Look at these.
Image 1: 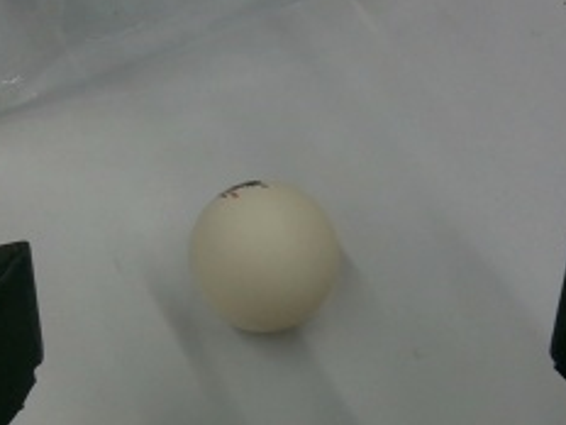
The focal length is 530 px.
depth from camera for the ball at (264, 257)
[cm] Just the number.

12.5

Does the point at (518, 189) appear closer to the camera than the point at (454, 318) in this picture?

no

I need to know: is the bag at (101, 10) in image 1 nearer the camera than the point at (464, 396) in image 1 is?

no

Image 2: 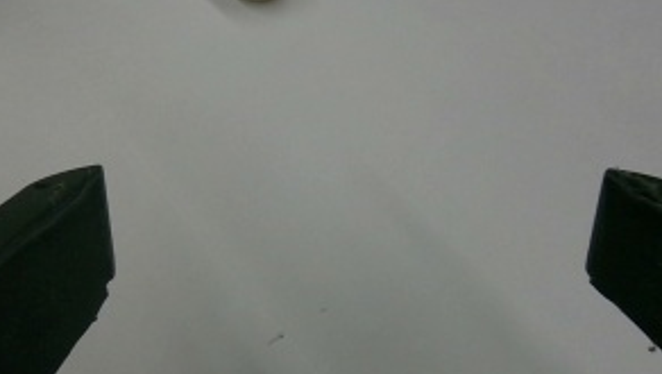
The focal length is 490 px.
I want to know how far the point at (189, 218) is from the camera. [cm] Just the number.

18.6

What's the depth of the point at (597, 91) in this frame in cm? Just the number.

27.3

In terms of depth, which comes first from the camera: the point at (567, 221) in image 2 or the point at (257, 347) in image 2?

point at (257, 347) in image 2

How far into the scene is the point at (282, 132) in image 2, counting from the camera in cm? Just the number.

21.8

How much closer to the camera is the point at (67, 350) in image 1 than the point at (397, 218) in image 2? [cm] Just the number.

6.1

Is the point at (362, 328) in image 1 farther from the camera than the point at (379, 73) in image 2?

no

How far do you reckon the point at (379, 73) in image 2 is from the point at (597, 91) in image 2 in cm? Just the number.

12.3

